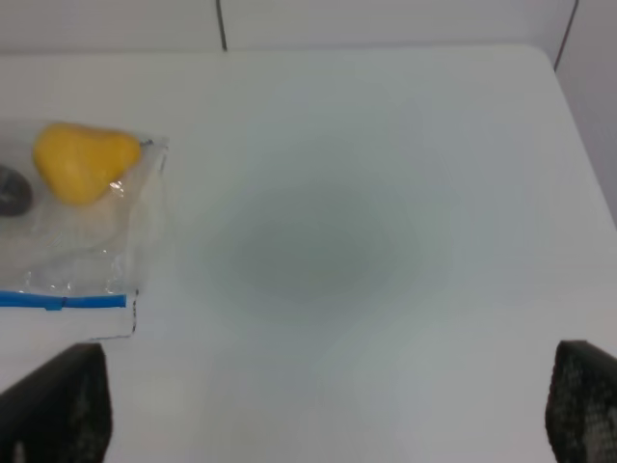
1. How far must the arm move sideways so the gripper is aligned with the pear located at <82, 160>, in centimeters? Roughly is fine. Digits only. Positive means right.
-19
2. If the end effector travels 17 centimetres straight along where it's pointed, does it stop short of the pear located at <82, 160>? Reply YES or NO.
YES
